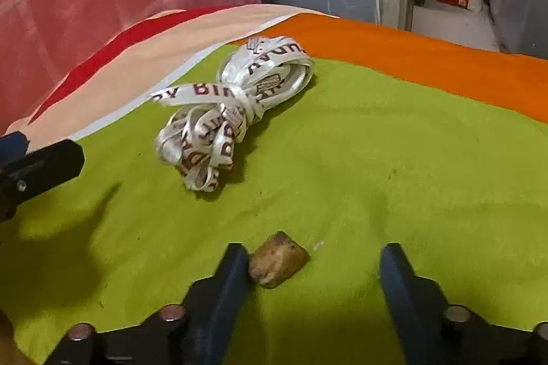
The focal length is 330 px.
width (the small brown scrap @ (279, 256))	2.1 centimeters.
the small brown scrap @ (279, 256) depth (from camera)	11.5 centimeters.
